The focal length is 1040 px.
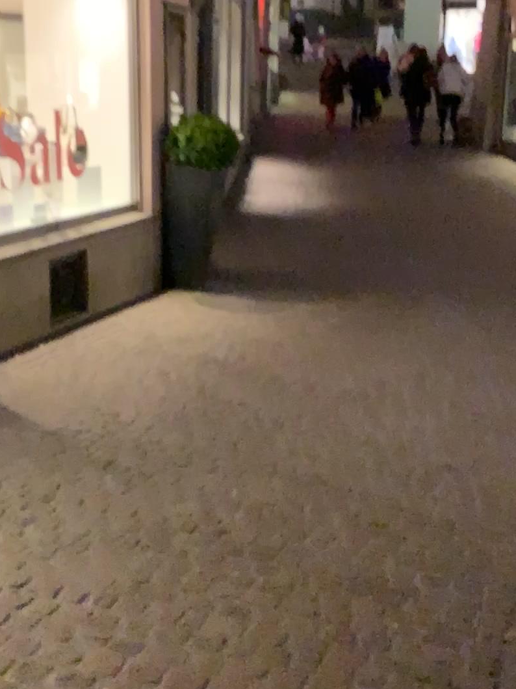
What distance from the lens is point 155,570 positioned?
3.32 meters

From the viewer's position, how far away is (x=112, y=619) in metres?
2.96

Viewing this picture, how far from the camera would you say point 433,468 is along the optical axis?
4711 millimetres

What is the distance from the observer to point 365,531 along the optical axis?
3862 mm

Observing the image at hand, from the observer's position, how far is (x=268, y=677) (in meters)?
2.71

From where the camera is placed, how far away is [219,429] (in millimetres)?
4893

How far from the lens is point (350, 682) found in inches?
107
